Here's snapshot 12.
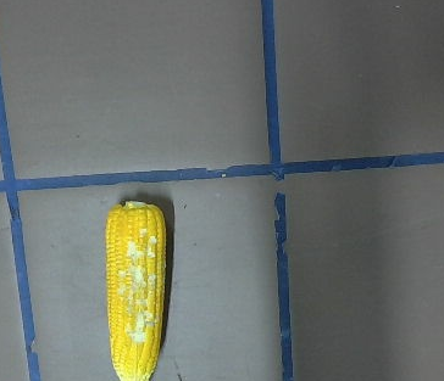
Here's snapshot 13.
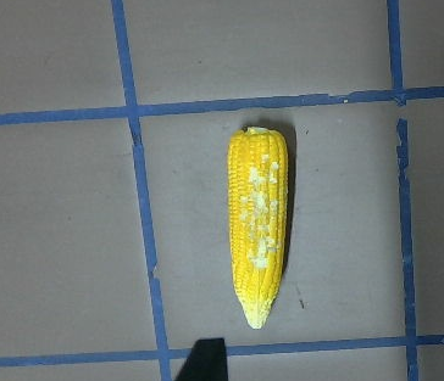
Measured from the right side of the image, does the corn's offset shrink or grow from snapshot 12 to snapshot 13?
Shrink

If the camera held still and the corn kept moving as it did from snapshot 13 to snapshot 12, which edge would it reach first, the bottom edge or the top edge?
The bottom edge

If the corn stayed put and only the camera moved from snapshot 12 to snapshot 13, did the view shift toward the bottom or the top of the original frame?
The bottom

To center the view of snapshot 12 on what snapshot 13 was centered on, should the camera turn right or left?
Left

